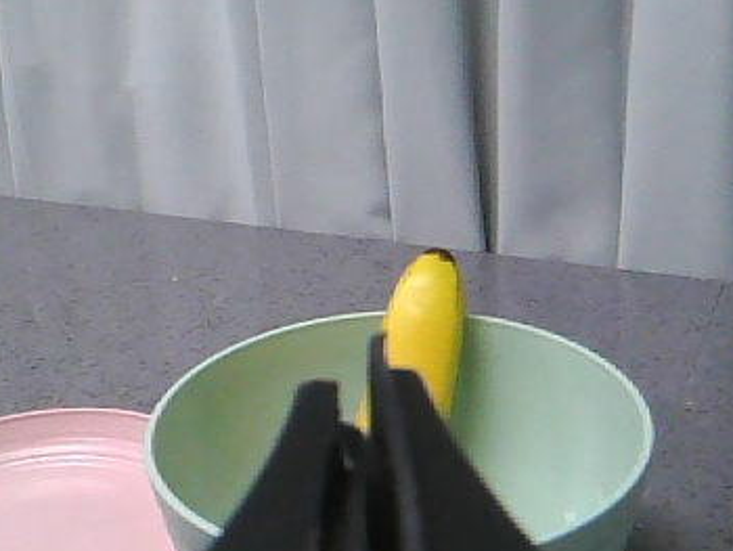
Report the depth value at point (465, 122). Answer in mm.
about 831 mm
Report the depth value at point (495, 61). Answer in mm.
about 807 mm
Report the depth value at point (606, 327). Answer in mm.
about 722 mm
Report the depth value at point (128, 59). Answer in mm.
about 960 mm
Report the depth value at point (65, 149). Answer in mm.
about 1028 mm
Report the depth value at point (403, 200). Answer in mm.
about 879 mm
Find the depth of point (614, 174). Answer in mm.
about 811 mm
